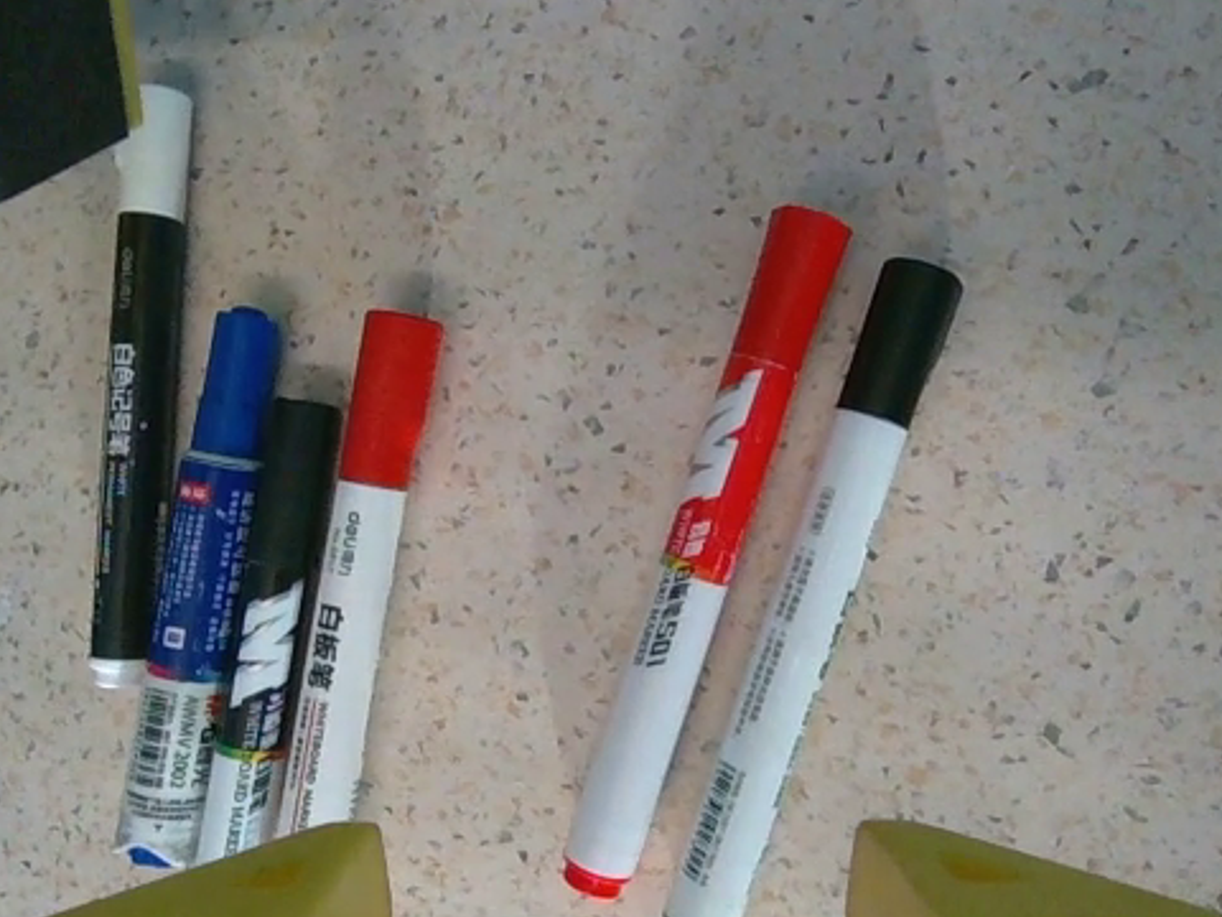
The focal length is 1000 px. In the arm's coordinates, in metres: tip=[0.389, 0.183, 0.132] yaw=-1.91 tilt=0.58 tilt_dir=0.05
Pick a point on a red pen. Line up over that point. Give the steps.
Red pen: at (714, 543)
Where the gripper would land: (746, 713)
Offset right in the image ≈ -0.005 m
Offset up in the image ≈ 0.033 m
Image right, in the arm's axes = (cos(yaw), sin(yaw)) = (cos(-1.91), sin(-1.91)) = (-0.333, -0.943)
Image up, in the arm's axes = (-sin(yaw), cos(yaw)) = (0.943, -0.333)
Move = offset right × image right + offset up × image up = -0.005 × (-0.333, -0.943) + 0.033 × (0.943, -0.333) = (0.033, -0.006) m
New position = tip + move = (0.389, 0.183) + (0.033, -0.006) = (0.422, 0.177) m
Distance to move = √(0.033² + (-0.006)²) = 0.034 m
Lined up to begin with (within 0.02 m)? 0.034 ≥ 0.02, so no
